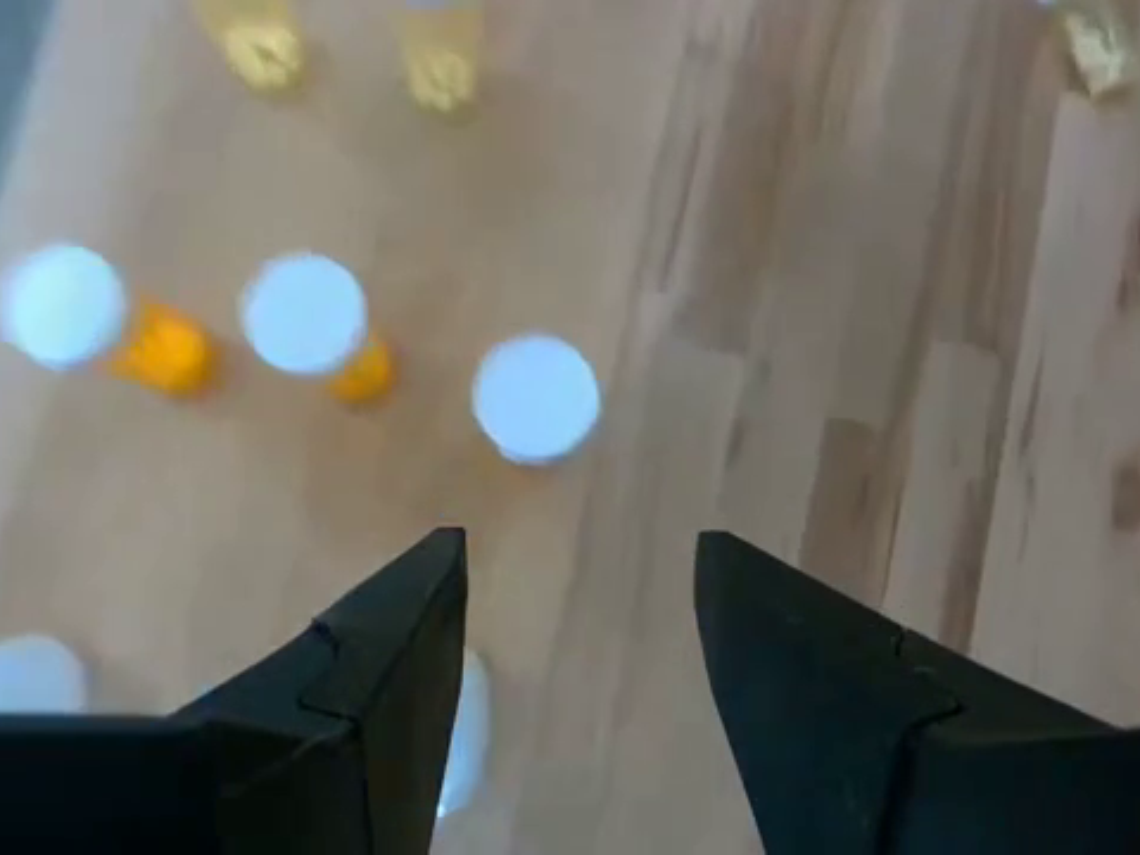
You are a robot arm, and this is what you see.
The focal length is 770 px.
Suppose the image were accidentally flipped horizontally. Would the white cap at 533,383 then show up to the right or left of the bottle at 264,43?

left

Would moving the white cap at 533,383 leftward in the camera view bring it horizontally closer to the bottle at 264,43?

yes

